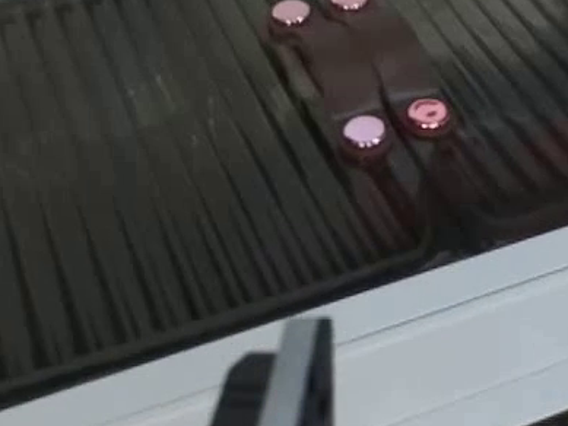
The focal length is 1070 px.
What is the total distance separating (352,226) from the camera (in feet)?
1.186

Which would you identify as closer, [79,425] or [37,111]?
[79,425]

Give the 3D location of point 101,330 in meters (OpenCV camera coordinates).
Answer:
(-0.056, 0.037, 0.344)

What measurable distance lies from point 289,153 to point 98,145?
0.226 feet

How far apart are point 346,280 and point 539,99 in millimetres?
113

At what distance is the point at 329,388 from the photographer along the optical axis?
5.72 inches

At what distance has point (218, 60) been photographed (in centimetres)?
42.5

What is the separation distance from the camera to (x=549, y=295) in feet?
1.072

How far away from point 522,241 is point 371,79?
0.313ft

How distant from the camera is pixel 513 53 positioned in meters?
0.417

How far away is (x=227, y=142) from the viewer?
0.393m

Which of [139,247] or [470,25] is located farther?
[470,25]

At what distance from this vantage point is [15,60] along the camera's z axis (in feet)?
1.419

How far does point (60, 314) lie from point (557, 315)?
156mm

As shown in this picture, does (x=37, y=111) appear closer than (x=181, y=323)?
No

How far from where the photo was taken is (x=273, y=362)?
14.6cm

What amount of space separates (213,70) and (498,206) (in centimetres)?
12.8

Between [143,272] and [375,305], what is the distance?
78mm

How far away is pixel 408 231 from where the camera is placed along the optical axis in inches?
14.08

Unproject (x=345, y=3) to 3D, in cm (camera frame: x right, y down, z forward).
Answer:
(2.6, -8.5, 43.7)

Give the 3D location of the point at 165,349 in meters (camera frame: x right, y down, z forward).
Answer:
(-0.036, 0.042, 0.335)
